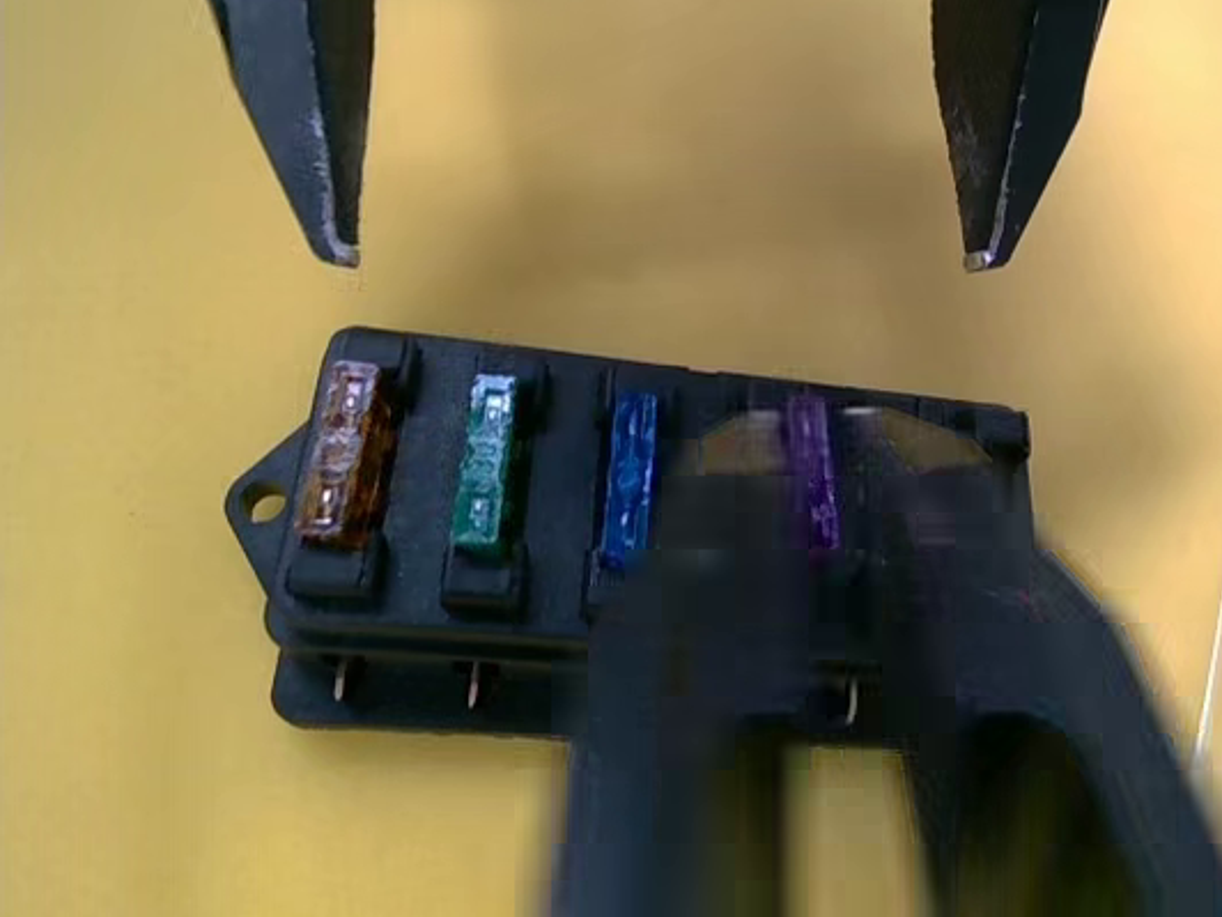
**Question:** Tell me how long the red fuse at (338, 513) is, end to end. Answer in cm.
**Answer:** 2.1

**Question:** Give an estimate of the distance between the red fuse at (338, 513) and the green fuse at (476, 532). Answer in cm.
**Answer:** 1.5

